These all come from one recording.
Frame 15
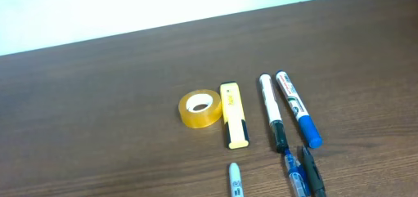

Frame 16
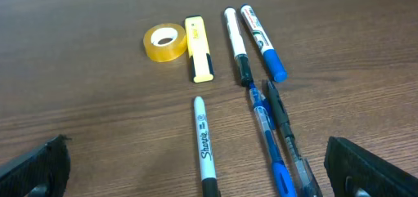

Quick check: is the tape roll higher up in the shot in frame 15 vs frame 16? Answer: no
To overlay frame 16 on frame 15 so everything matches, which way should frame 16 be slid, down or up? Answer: down
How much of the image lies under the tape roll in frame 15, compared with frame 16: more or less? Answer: less
